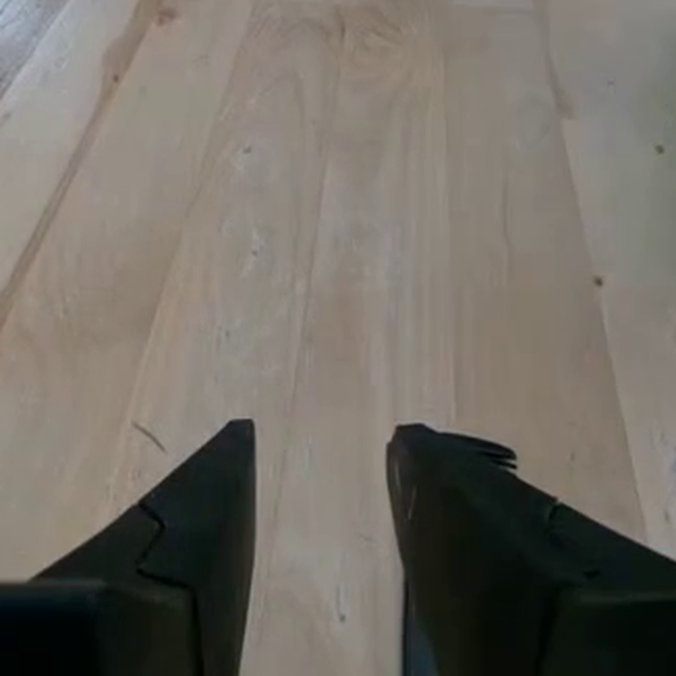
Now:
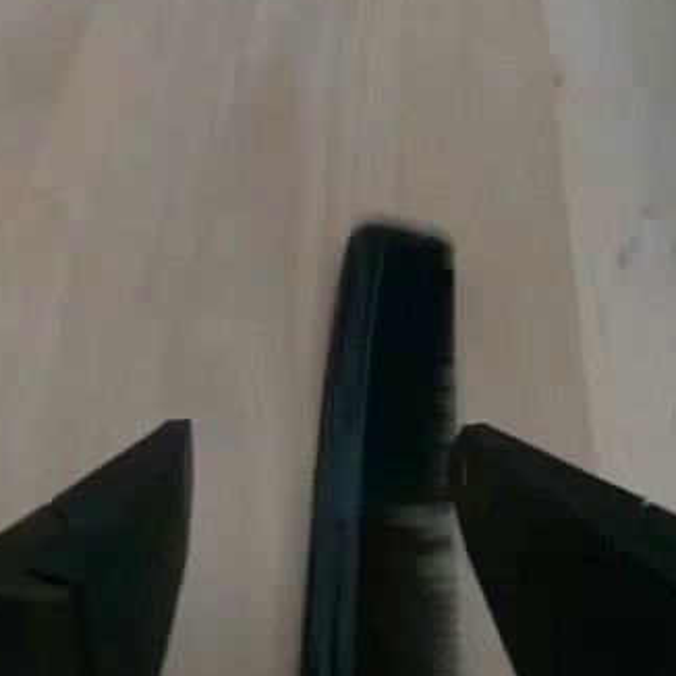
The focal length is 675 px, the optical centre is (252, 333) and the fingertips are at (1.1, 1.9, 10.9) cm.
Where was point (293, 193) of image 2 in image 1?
[362, 402]
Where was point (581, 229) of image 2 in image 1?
[636, 427]
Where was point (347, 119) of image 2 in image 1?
[407, 328]
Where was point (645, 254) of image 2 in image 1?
out of view
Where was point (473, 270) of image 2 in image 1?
[535, 473]
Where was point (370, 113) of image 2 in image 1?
[427, 320]
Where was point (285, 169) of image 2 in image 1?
[353, 378]
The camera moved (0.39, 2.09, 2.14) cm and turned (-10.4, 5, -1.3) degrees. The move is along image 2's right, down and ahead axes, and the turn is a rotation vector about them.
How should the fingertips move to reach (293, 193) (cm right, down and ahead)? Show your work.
Same point in image 1: (362, 402)
Lens distortion: small
Without the rotation = (362, 402) rotated by (10.4, -5, 1.3) degrees = (302, 281)
Parallax in y = 281 − 193 = 88 px
Pixels from centre = 281 − 333 = -52 px
Depth = (focal length × move down − pixels from centre × move ahead) / parallax = (675 × 2.09 − (-52) × 2.14) / 88 = (1410.75 − (-111.28)) / 88 = 1522.03 / 88 = 17.3 cm
Right of the camera = (x − centre x) × depth / focal length = (293 − 252) × 17.3 / 675 = 1.1 cm
Down from the camera = (y − centre y) × depth / focal length = (193 − 333) × 17.3 / 675 = -3.6 cm
From the fingertips = (right, down, depth) − fingertips = (1.1, -3.6, 17.3) − (1.1, 1.9, 10.9) = (0.0, -5.5, 6.4) cm
Would closing now pinch that exact spot? no
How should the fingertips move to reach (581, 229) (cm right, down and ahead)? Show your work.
Same point in image 1: (636, 427)
Lens distortion: small
Without the rotation = (636, 427) rotated by (10.4, -5, 1.3) degrees = (558, 310)
Parallax in y = 310 − 229 = 81 px
Pixels from centre = 310 − 333 = -23 px
Depth = (focal length × move down − pixels from centre × move ahead) / parallax = (675 × 2.09 − (-23) × 2.14) / 81 = (1410.75 − (-49.22)) / 81 = 1459.97 / 81 = 18.0 cm
Right of the camera = (x − centre x) × depth / focal length = (581 − 252) × 18.0 / 675 = 8.8 cm
Down from the camera = (y − centre y) × depth / focal length = (229 − 333) × 18.0 / 675 = -2.8 cm
From the fingertips = (right, down, depth) − fingertips = (8.8, -2.8, 18.0) − (1.1, 1.9, 10.9) = (7.7, -4.7, 7.1) cm
Would closing now pinch that exact spot? no
